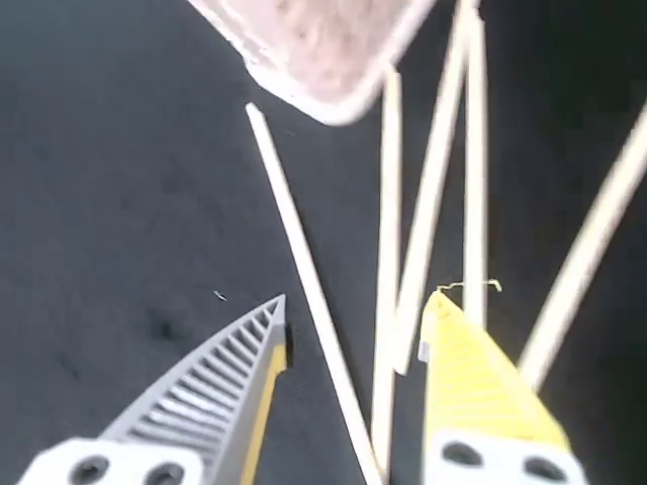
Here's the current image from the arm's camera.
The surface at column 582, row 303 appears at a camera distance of 17.6 centimeters.
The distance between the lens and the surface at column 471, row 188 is 19.6 centimeters.
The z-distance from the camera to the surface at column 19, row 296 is 27.7 centimeters.
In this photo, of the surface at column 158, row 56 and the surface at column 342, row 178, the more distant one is the surface at column 158, row 56.
